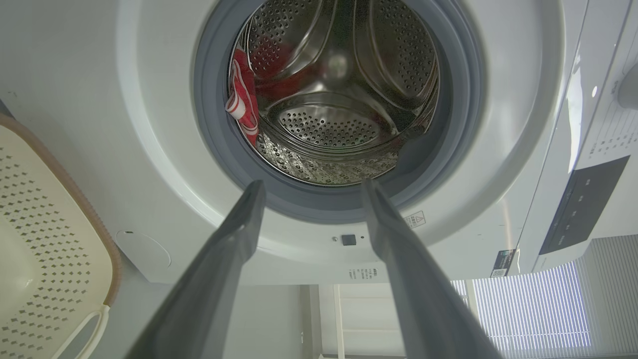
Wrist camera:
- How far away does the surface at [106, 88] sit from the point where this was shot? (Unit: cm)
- 29.0 cm
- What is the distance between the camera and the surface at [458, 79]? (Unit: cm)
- 26.0 cm
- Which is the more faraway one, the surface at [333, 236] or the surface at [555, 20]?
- the surface at [333, 236]
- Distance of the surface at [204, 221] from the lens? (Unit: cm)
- 39.4 cm
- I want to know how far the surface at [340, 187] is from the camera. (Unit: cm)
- 42.5 cm
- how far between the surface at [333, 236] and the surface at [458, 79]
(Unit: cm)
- 28.3 cm
